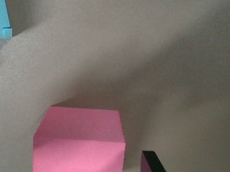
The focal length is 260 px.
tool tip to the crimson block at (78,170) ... 1 centimetre
